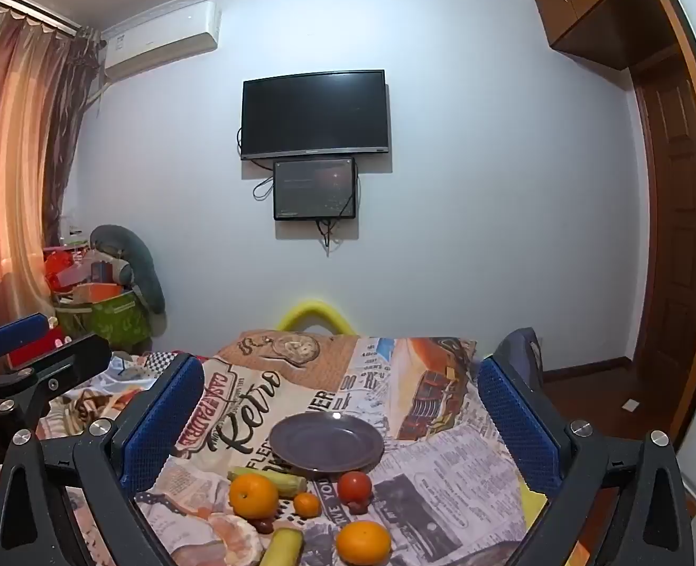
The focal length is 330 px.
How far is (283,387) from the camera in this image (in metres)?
0.71

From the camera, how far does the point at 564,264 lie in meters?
1.55

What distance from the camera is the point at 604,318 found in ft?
5.24

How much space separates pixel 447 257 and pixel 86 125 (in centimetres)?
249.8

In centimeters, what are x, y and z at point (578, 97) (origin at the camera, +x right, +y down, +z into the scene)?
(140.0, -108.4, 135.4)

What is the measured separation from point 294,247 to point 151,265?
82.0 centimetres

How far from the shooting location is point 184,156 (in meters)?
1.55

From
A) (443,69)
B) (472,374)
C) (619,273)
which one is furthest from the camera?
(619,273)

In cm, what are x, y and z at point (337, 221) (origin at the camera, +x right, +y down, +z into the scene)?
(-4.9, -29.9, 157.5)

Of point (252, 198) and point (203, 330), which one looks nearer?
point (252, 198)

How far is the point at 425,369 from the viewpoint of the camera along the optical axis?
751 mm

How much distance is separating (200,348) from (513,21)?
2.71 m

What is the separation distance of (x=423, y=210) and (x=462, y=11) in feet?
4.11

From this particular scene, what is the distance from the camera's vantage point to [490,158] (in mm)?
1471

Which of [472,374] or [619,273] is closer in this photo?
[472,374]

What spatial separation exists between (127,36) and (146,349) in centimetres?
204.5

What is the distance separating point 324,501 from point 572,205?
6.044 feet

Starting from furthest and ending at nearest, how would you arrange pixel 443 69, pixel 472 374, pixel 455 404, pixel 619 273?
1. pixel 619 273
2. pixel 443 69
3. pixel 472 374
4. pixel 455 404

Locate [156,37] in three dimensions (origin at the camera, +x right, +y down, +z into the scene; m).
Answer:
(-1.131, -1.441, 1.276)

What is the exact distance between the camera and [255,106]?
1415 millimetres

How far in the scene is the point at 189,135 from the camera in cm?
152.5

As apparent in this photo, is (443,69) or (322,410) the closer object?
(322,410)

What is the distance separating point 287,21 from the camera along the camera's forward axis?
137.6 cm
